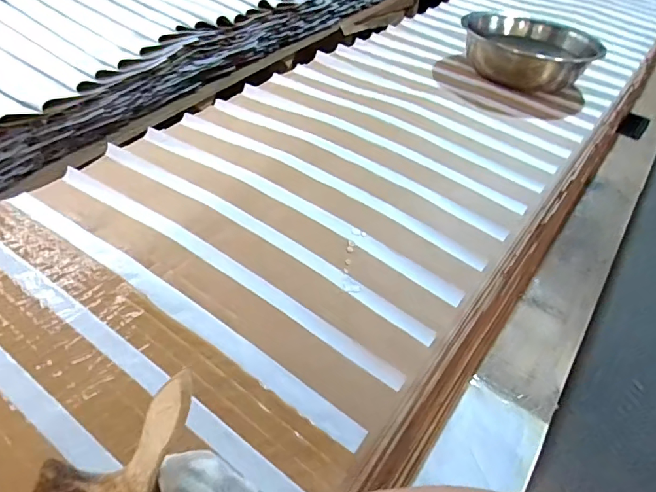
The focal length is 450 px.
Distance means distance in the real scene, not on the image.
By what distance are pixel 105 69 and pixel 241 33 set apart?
0.598m

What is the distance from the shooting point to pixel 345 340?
579 millimetres

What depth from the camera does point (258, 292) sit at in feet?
2.048

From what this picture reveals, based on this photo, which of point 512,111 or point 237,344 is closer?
point 237,344

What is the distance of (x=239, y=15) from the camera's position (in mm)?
1759

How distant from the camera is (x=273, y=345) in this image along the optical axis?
1.923 feet

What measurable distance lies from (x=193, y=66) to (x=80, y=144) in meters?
0.506

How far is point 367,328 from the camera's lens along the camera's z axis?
61.3cm

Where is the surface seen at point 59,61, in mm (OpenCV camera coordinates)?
(-833, -573, 1410)

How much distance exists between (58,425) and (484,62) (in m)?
1.186

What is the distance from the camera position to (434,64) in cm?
121.7

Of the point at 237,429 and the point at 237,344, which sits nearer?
the point at 237,429

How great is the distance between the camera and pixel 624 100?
1.226 metres

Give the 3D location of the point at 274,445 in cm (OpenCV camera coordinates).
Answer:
(-5.8, 21.8, 49.6)

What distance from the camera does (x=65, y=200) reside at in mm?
776

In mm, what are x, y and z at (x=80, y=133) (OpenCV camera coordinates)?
(-789, -361, 1451)

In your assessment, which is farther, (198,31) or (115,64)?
(198,31)

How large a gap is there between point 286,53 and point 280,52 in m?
0.036

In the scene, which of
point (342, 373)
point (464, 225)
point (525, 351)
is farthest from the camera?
point (525, 351)

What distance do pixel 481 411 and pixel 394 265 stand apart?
32.2cm

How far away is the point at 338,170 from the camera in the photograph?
86.6cm

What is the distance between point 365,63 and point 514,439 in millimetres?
984

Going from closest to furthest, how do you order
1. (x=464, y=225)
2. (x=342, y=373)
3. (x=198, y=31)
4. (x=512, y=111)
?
(x=342, y=373) < (x=464, y=225) < (x=512, y=111) < (x=198, y=31)
